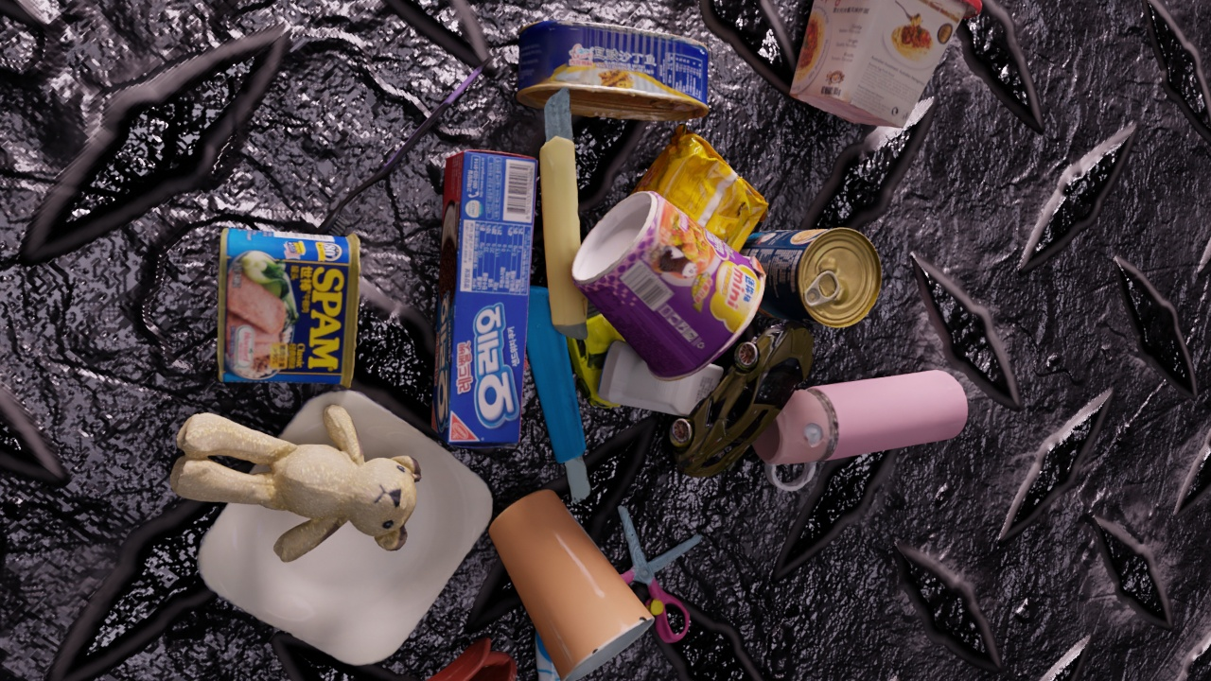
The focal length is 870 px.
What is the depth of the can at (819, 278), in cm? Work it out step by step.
Edge pixels: (740, 251), (877, 251)
Actual size: about 11.0 cm
Size in pixels = 877 - 740 = 137 px
Distance = focal length * actual size / size in pixels = 870 * 11.0 / 137 = 69.9 cm
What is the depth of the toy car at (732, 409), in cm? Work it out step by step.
Edge pixels: (802, 325), (681, 472)
Actual size: about 15.2 cm
Size in pixels = sqrt((802 - 681)^2 + (472 - 325)^2) = 190 px
Distance = focal length * actual size / size in pixels = 870 * 15.2 / 190 = 69.6 cm
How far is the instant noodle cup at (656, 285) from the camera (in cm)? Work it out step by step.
Edge pixels: (607, 212), (729, 347)
Actual size: about 12.7 cm
Size in pixels = sqrt((729 - 607)^2 + (347 - 212)^2) = 182 px
Distance = focal length * actual size / size in pixels = 870 * 12.7 / 182 = 60.7 cm
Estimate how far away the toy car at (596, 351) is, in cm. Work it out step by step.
Edge pixels: (594, 309), (589, 402)
Actual size: about 7.3 cm
Size in pixels = sqrt((594 - 589)^2 + (402 - 309)^2) = 93 px
Distance = focal length * actual size / size in pixels = 870 * 7.3 / 93 = 68.3 cm
